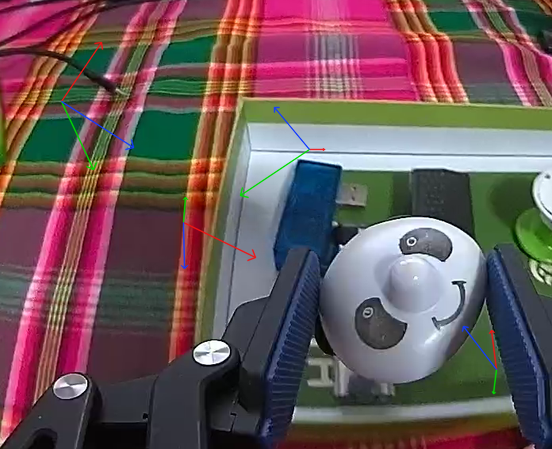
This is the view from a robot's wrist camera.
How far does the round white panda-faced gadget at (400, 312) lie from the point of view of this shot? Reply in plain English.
The round white panda-faced gadget at (400, 312) sits about 109 millimetres away.
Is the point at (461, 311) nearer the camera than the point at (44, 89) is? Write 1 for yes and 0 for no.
1
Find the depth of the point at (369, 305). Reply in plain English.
It's about 112 millimetres away.
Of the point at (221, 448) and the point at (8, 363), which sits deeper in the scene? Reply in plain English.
It would be the point at (8, 363).
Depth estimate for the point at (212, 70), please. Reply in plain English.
The depth is 297 millimetres.
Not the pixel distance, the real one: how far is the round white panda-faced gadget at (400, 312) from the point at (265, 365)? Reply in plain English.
39 millimetres or so.
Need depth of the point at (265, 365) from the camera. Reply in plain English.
Its depth is about 85 millimetres.
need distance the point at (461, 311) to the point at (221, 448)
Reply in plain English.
About 64 millimetres, straight-line.
